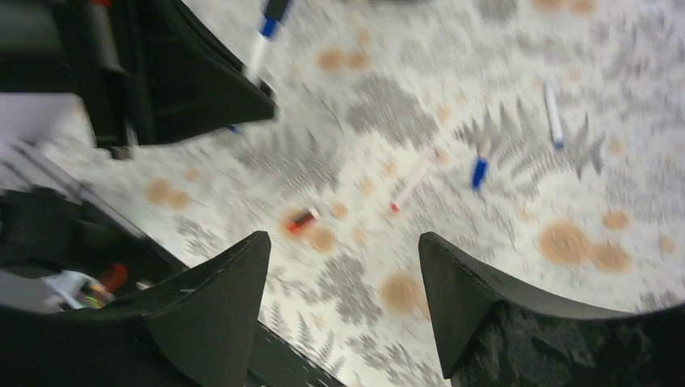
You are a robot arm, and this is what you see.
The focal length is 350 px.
**Horizontally in the camera view, the space between the blue-ended pen seen at (267, 34) and the white pen seen at (550, 97) lies on which side of the blue-ended pen seen at (267, 34), right or left?**
right

**If two balls were rolled at equal speed straight from the camera, one to the white pen seen at (550, 97) and one to the blue-ended pen seen at (267, 34), which object would be hit first, the white pen seen at (550, 97) or the blue-ended pen seen at (267, 34)?**
the blue-ended pen

**A sideways reach starts at the blue-ended pen seen at (267, 34) and ends at the white pen seen at (550, 97). Which image direction is that, right or left?**
right

